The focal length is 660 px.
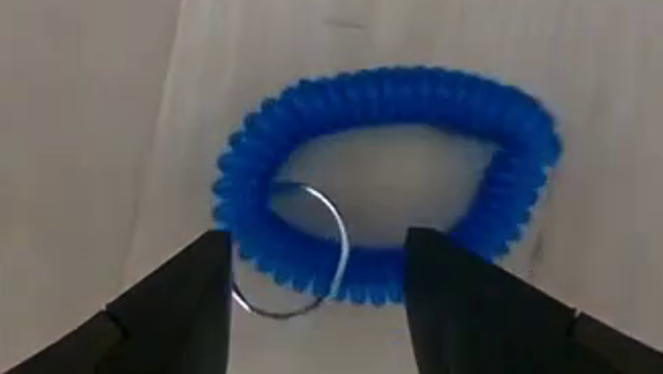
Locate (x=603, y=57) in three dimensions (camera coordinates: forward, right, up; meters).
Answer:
(0.123, 0.049, 0.024)

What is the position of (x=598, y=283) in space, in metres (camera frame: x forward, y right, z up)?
(0.125, 0.048, -0.017)

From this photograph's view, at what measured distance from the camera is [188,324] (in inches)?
2.79

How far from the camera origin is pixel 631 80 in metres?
0.124

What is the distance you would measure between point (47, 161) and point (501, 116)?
8.2 cm

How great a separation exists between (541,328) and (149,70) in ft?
0.265

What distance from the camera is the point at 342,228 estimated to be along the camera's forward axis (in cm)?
11.9

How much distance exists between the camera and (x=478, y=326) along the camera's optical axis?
0.083 m

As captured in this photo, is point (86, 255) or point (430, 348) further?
point (86, 255)

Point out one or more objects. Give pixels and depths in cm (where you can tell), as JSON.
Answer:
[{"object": "loose blue spring keychain", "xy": [389, 185], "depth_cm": 12.0}, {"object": "metal ring", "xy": [295, 261]}]

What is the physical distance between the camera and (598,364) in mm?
67

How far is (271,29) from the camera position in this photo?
0.120 meters

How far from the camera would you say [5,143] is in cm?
11.9

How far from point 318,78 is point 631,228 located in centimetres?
6.3

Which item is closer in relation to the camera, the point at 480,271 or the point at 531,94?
the point at 480,271

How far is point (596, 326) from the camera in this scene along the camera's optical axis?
0.076m
